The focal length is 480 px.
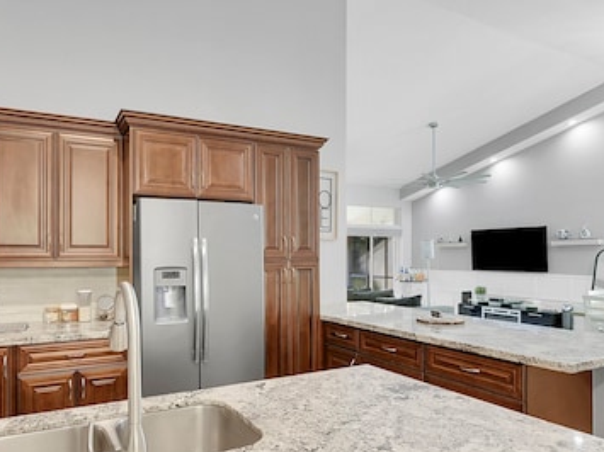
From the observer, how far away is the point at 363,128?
7387 millimetres

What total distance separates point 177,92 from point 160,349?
1.92m

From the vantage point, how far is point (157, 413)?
1.34 m

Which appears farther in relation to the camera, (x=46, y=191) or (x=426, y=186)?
(x=426, y=186)

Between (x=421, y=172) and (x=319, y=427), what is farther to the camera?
(x=421, y=172)

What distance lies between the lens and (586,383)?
8.43 ft

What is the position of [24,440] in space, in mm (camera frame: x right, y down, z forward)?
(-715, 555, 1139)

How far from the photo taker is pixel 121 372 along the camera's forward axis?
2671 millimetres

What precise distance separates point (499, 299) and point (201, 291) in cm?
611

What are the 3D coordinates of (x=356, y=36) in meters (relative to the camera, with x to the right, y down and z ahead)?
(0.54, -1.99, 5.30)

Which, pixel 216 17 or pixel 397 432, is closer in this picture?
pixel 397 432

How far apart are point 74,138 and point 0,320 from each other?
127 cm

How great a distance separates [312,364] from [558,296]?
602 cm

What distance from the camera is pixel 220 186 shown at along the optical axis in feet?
10.4

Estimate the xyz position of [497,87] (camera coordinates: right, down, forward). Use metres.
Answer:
(2.65, -1.89, 7.09)

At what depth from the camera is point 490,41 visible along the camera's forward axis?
19.1 ft

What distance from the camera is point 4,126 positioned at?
9.05 feet

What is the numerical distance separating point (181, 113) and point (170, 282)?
4.66ft

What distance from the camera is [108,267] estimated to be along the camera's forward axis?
323 centimetres

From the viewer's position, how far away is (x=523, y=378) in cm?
243

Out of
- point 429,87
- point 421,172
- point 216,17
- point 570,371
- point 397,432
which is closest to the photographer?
point 397,432

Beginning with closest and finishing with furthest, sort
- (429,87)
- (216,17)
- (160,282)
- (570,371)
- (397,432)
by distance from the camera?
(397,432), (570,371), (160,282), (216,17), (429,87)

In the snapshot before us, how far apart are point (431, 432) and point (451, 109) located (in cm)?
678
